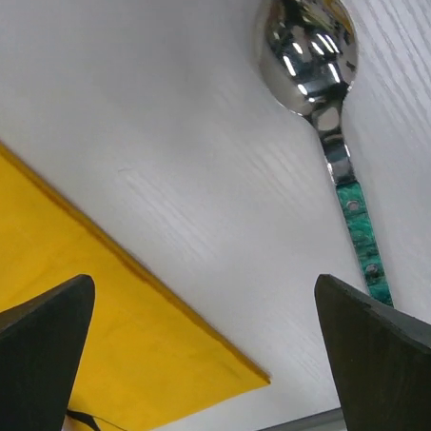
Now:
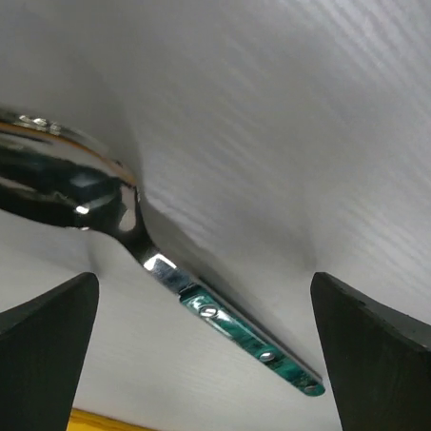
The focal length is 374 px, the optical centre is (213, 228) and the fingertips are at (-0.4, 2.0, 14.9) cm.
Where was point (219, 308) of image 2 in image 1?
[361, 206]
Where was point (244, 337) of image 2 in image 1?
[363, 241]
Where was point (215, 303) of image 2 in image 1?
[360, 201]
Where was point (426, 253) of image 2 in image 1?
out of view
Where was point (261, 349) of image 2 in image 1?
[371, 259]
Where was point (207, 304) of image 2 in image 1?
[353, 200]
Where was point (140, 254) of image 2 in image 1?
[328, 144]
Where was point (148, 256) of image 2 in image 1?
[332, 150]
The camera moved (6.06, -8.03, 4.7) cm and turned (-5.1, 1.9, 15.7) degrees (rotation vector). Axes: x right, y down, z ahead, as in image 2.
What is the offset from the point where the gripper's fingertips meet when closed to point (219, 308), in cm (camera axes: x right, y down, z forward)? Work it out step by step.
Same point in image 1: (361, 206)
Lens distortion: small
Without the rotation = (361, 206) rotated by (5.1, -1.9, -15.7) degrees = (333, 135)
Shift in y = 135 - 308 = -173 px
Pixels from centre = 135 - 228 = -93 px
Depth = (focal length * move down - pixels from centre * move ahead) / shift = (374 * (-8.03) - (-93) * 4.7) / (-173) = (-3003.22 - (-437.1)) / (-173) = -2566.12 / (-173) = 14.8 cm
Right of the camera = (x - centre x) * depth / focal length = (219 - 213) * 14.8 / 374 = 0.2 cm
Down from the camera = (y - centre y) * depth / focal length = (308 - 228) * 14.8 / 374 = 3.2 cm
Offset = (right, down, depth) - fingertips = (0.2, 3.2, 14.8) - (-0.4, 2.0, 14.9) = (0.6, 1.2, -0.1) cm
Between the fingers? yes
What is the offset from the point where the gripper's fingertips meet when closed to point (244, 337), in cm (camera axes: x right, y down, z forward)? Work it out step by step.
Same point in image 1: (363, 241)
Lens distortion: small
Without the rotation = (363, 241) rotated by (5.1, -1.9, -15.7) degrees = (343, 169)
Shift in y = 169 - 337 = -168 px
Pixels from centre = 169 - 228 = -59 px
Depth = (focal length * move down - pixels from centre * move ahead) / shift = (374 * (-8.03) - (-59) * 4.7) / (-168) = (-3003.22 - (-277.3)) / (-168) = -2725.92 / (-168) = 16.2 cm
Right of the camera = (x - centre x) * depth / focal length = (244 - 213) * 16.2 / 374 = 1.3 cm
Down from the camera = (y - centre y) * depth / focal length = (337 - 228) * 16.2 / 374 = 4.7 cm
Offset = (right, down, depth) - fingertips = (1.3, 4.7, 16.2) - (-0.4, 2.0, 14.9) = (1.7, 2.7, 1.3) cm
Between the fingers? no
